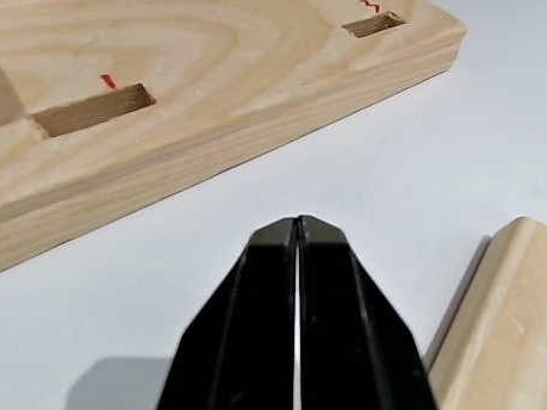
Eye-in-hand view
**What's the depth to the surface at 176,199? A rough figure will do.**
139 millimeters

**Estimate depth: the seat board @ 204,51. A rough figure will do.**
152 millimeters

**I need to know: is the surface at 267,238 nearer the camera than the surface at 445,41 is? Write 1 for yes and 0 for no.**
1

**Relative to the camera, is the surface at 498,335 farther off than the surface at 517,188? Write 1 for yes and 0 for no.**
0

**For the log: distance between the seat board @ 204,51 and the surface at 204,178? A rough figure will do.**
53 millimeters

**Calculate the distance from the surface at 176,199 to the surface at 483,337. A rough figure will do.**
110 millimeters

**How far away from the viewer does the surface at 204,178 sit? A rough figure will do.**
144 millimeters

